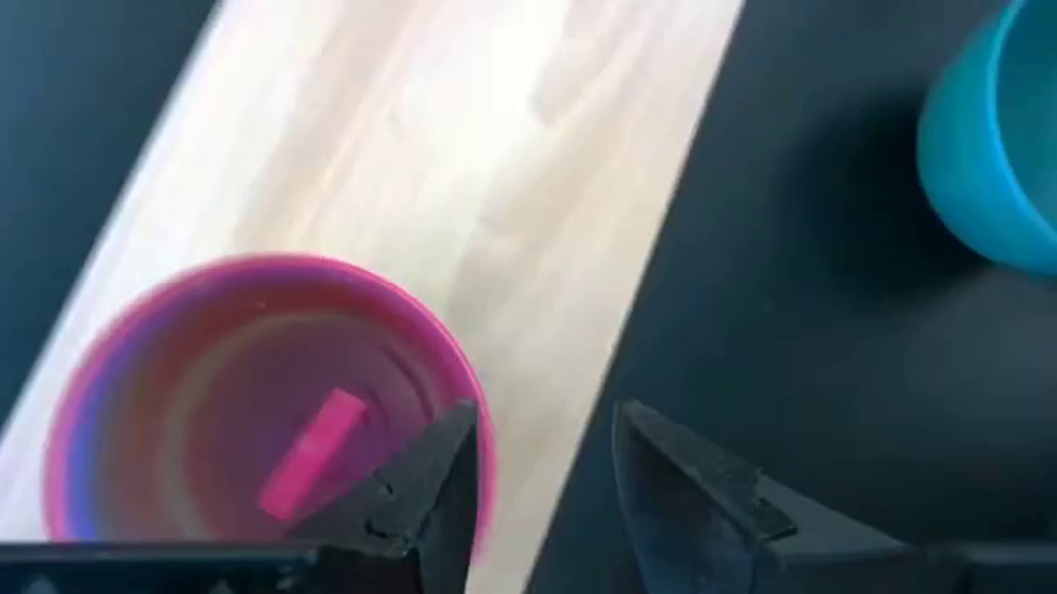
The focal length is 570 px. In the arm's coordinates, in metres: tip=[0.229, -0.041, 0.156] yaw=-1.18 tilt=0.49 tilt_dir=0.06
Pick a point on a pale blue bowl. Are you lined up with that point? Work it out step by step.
Pale blue bowl: at (988, 122)
Spot straight below the gripper: (461, 402)
Offset right in the picture ≈ 0.215 m
Offset up in the picture ≈ 0.118 m
Picture right, in the arm's axes = (cos(yaw), sin(yaw)) = (cos(-1.18), sin(-1.18)) = (0.381, -0.925)
Picture up, in the arm's axes = (-sin(yaw), cos(yaw)) = (0.925, 0.381)
Move = offset right × picture right + offset up × picture up = 0.215 × (0.381, -0.925) + 0.118 × (0.925, 0.381) = (0.191, -0.154) m
New position = tip + move = (0.229, -0.041) + (0.191, -0.154) = (0.420, -0.195) m
Distance to move = √(0.191² + (-0.154)²) = 0.245 m
Lined up (within 0.02 m)? 0.245 ≥ 0.02, so no
